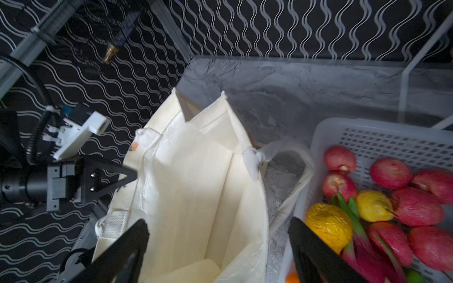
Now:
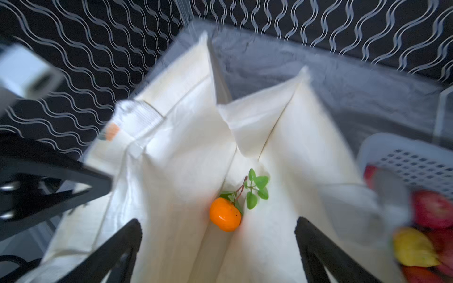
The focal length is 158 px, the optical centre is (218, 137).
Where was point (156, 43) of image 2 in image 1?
[168, 82]
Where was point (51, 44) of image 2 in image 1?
[99, 102]
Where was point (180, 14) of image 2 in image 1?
[183, 57]
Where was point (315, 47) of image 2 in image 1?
[291, 57]
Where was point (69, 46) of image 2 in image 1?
[110, 100]
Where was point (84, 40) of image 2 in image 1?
[119, 94]
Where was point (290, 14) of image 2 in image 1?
[263, 39]
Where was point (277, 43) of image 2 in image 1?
[259, 61]
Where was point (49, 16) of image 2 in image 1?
[97, 85]
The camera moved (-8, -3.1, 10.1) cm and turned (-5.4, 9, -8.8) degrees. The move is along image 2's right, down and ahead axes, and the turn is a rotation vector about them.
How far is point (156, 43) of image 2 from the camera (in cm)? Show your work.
Match in image 1: (168, 82)
Lens distortion: small, but non-square pixels can throw off triangulation
Depth by eye ≈ 59.8 cm
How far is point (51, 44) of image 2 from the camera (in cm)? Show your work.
Match in image 1: (99, 102)
Lens distortion: small, but non-square pixels can throw off triangulation
Depth by eye ≈ 36.7 cm
